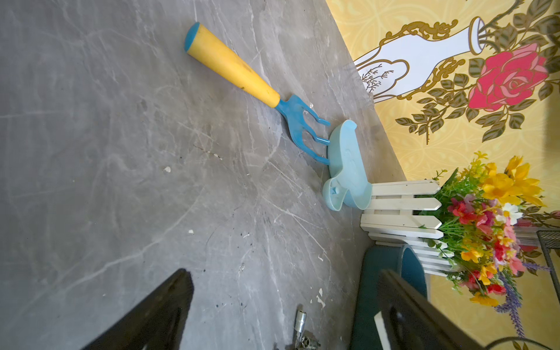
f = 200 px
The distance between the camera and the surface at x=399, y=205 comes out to 33.8 centimetres.
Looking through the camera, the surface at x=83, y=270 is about 11.5 centimetres away.
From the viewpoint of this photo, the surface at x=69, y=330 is 10.9 centimetres away.
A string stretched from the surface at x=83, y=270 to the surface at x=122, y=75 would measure 12.2 centimetres.
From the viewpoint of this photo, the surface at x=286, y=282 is 22.4 centimetres away.
